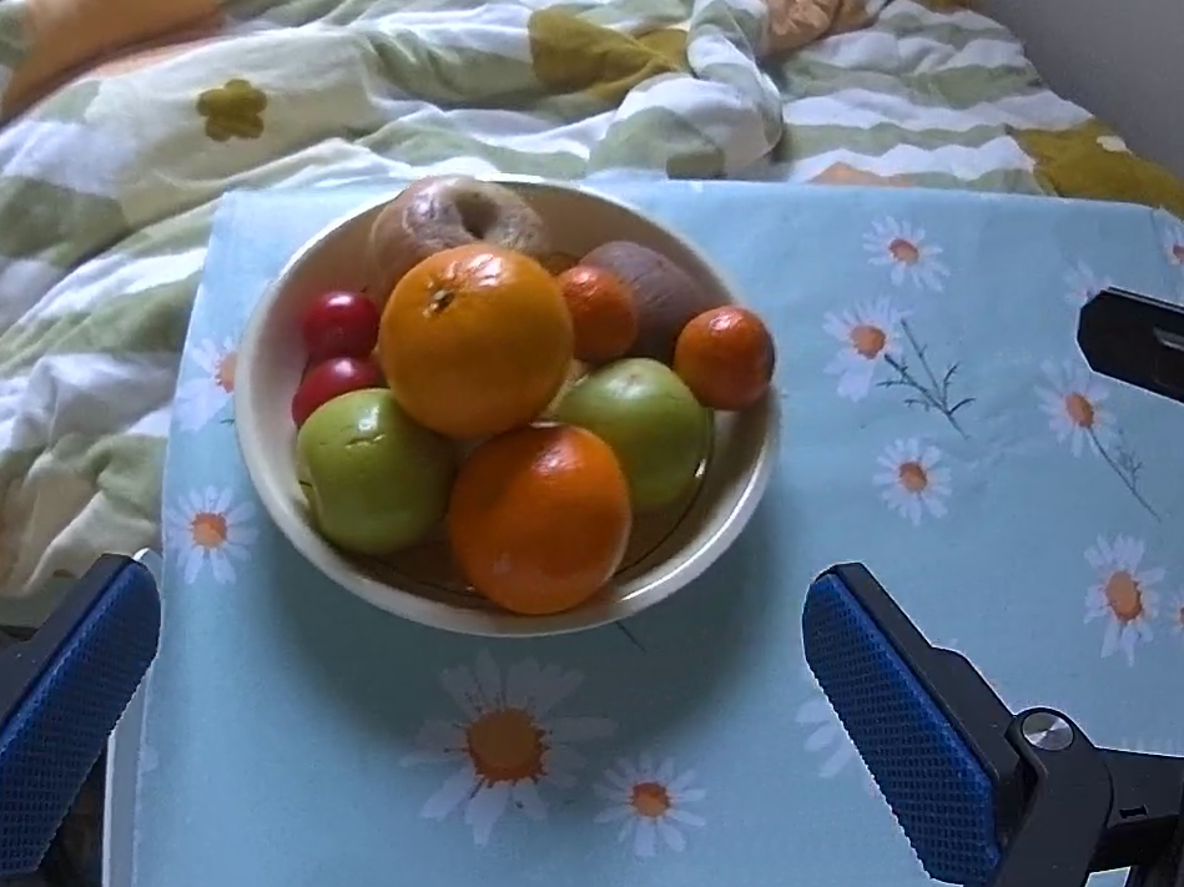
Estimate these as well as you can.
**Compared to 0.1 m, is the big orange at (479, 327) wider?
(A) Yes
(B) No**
(B)

